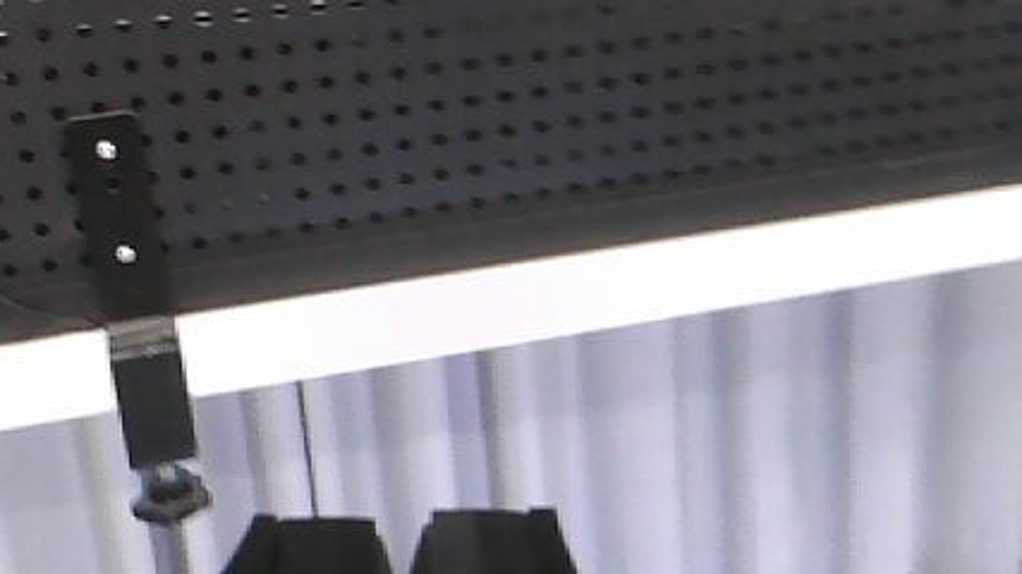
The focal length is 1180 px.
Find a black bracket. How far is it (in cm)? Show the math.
Pixel: (106, 142)
Endpoints: (100, 116), (176, 523)
Size in the image = √((176 - 100)² + (523 - 116)²) = 414 px
Real size ≈ 18.1 cm
Depth = focal length · real size / size in the image = 1180 · 18.1 / 414 = 51.6 cm
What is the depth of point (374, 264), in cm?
53.4
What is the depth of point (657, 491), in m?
1.423
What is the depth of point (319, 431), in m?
1.282
